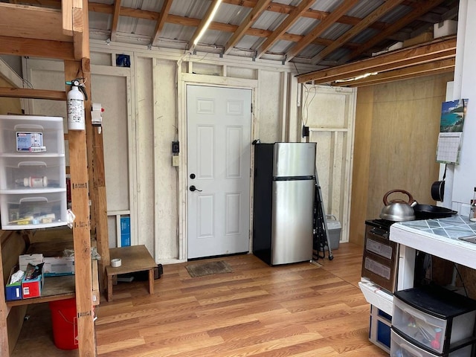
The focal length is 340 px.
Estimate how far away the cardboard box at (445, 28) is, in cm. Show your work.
Edge pixels: (433, 31), (457, 25)
True size ≈ 22.3 cm
Size in pixels = √((457 - 433)² + (31 - 25)²) = 25 px
Depth = focal length × true size / size in pixels = 340 × 22.3 / 25 = 303.3 cm
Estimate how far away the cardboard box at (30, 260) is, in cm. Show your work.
Edge pixels: (18, 261), (43, 261)
True size ≈ 16.3 cm
Size in pixels = 43 - 18 = 25 px
Depth = focal length × true size / size in pixels = 340 × 16.3 / 25 = 221.7 cm
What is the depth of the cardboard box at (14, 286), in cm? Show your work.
Edge pixels: (14, 268), (15, 300)
True size ≈ 19.2 cm
Size in pixels = √((15 - 14)² + (300 - 268)²) = 32 px
Depth = focal length × true size / size in pixels = 340 × 19.2 / 32 = 204.0 cm
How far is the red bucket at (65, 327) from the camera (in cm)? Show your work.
Edge pixels: (61, 299), (68, 350)
True size ≈ 36.6 cm
Size in pixels = √((68 - 61)² + (350 - 299)²) = 51 px
Depth = focal length × true size / size in pixels = 340 × 36.6 / 51 = 244.0 cm
